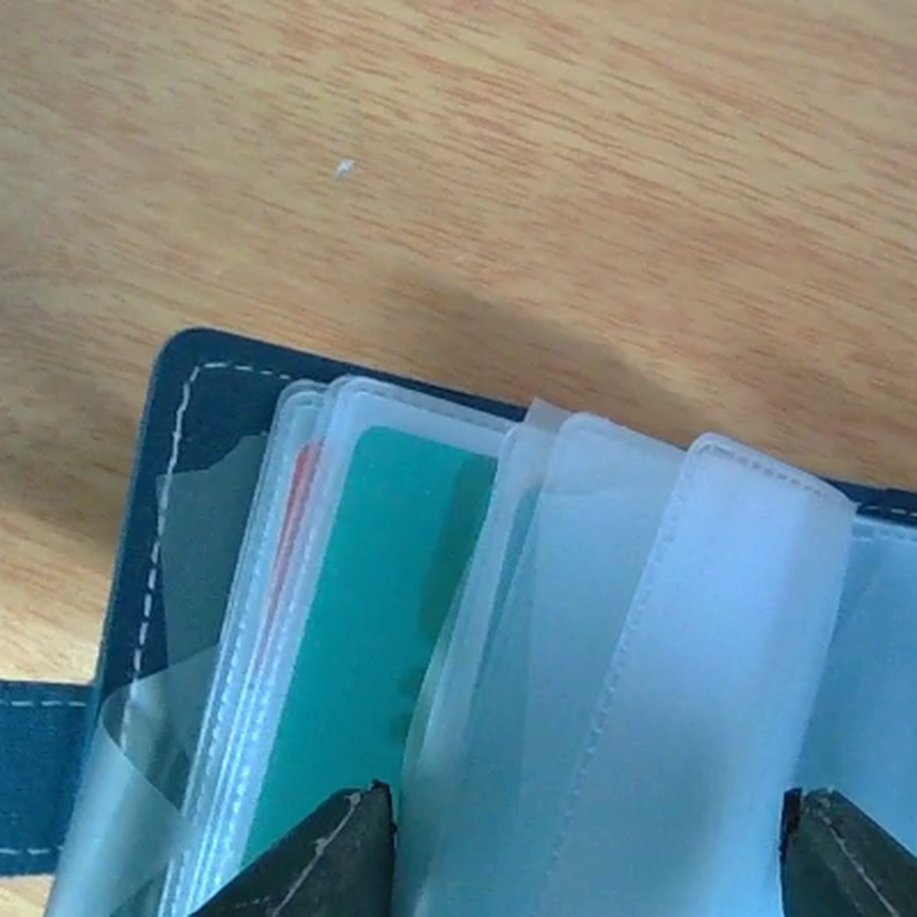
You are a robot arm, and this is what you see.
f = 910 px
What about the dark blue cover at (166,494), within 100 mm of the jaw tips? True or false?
true
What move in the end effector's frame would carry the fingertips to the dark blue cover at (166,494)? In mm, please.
left: 45, up: 33, forward: 16
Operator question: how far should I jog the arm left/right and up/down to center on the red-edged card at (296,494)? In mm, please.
left: 32, up: 32
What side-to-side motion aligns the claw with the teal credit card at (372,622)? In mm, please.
left: 23
